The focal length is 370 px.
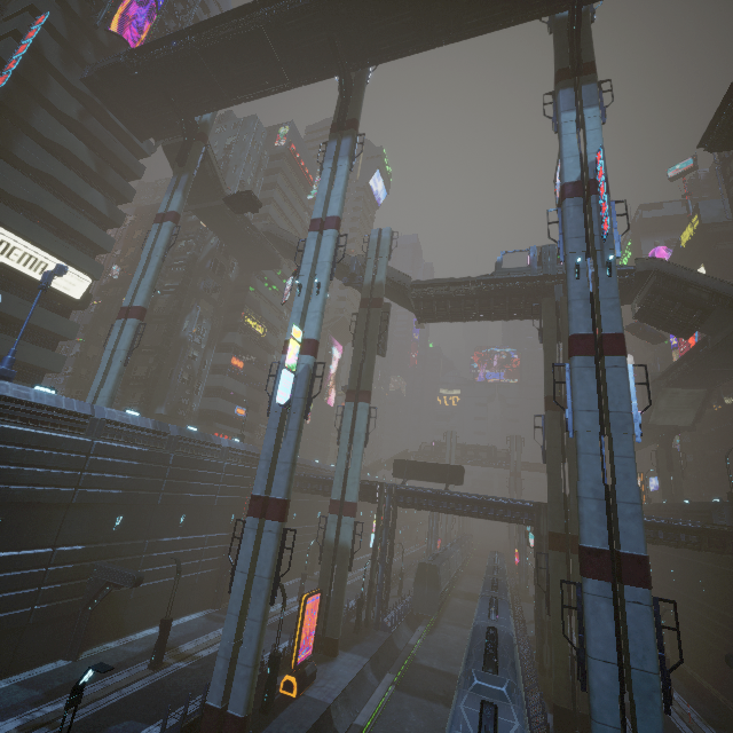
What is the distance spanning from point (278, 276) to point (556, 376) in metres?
44.4

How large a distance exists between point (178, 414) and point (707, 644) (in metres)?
53.3

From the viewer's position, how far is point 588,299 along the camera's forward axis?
17359 millimetres

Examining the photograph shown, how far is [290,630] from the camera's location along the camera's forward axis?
29.0m

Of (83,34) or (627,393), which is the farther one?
(83,34)

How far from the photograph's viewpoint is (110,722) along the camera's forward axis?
1636cm

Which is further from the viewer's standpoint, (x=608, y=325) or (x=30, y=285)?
(x=30, y=285)

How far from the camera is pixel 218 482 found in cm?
3212

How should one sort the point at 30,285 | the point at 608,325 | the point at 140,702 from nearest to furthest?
the point at 608,325, the point at 140,702, the point at 30,285

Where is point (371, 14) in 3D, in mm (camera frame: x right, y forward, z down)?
(346, 24578, -23618)

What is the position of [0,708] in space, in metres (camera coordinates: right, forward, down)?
(-16.27, 16.30, 15.20)

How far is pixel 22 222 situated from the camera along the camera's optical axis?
92.6 feet

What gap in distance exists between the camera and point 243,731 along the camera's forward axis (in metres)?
15.9

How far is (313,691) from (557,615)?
15.0m

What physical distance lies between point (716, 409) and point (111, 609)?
71.2 meters

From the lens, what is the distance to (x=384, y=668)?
87.9 feet

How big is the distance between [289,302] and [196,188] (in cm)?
2508

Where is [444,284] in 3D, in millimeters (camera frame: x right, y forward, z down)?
(7231, 33781, -7548)

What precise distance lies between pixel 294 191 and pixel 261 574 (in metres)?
59.7

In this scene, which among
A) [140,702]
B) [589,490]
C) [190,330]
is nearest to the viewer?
[589,490]

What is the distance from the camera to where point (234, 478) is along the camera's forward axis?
111ft

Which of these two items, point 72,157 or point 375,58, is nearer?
point 375,58

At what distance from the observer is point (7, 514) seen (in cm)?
1850
